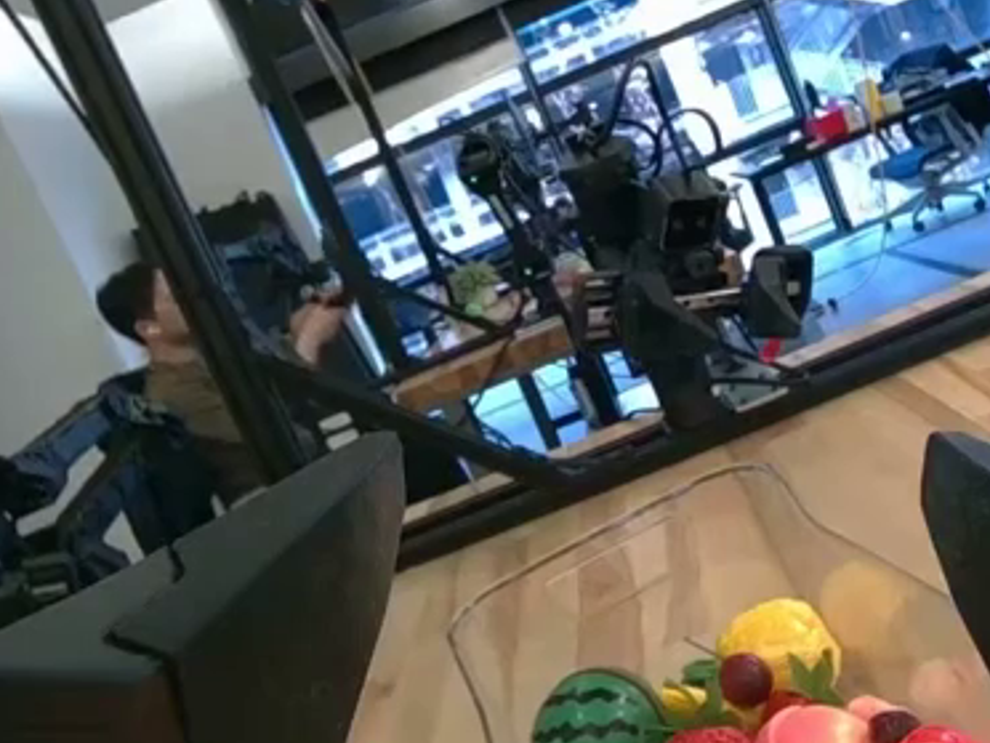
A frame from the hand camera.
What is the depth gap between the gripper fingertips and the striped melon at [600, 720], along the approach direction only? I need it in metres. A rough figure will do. Looks like 0.19 metres.
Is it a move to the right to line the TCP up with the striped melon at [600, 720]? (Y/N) N.
